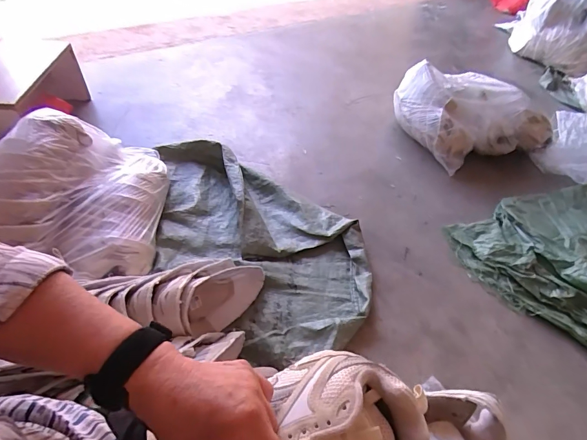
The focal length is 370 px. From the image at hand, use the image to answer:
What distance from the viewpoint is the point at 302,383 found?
0.351m

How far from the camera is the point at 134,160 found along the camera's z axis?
1.057 m

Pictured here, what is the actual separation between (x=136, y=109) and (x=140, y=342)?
135.5 centimetres

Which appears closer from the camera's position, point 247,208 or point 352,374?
point 352,374

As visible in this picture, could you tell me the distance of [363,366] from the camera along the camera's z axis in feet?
1.140

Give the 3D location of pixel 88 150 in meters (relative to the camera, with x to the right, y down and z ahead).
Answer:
(-0.535, -0.183, 0.987)

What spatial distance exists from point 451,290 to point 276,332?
1.559ft

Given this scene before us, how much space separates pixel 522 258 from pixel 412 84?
0.729 meters

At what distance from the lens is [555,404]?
773 mm

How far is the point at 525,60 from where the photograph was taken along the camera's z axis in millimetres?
2110

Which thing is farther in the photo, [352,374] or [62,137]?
[62,137]

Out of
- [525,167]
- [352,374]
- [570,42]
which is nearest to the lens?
[352,374]

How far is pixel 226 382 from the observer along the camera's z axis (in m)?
0.293

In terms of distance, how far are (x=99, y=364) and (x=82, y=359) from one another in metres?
0.013

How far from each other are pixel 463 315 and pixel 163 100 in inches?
51.36

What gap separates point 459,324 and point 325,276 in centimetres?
34.7

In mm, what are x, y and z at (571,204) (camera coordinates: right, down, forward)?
(913, -50, 1208)

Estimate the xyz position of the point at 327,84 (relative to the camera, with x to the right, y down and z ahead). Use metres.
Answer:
(0.148, -0.583, 1.599)

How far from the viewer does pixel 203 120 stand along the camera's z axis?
4.618ft

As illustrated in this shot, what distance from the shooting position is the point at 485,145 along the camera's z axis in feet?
4.276

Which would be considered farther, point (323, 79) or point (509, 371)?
point (323, 79)

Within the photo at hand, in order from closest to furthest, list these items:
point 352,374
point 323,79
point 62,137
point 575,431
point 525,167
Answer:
1. point 352,374
2. point 575,431
3. point 62,137
4. point 525,167
5. point 323,79

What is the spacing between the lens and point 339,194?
1213 millimetres
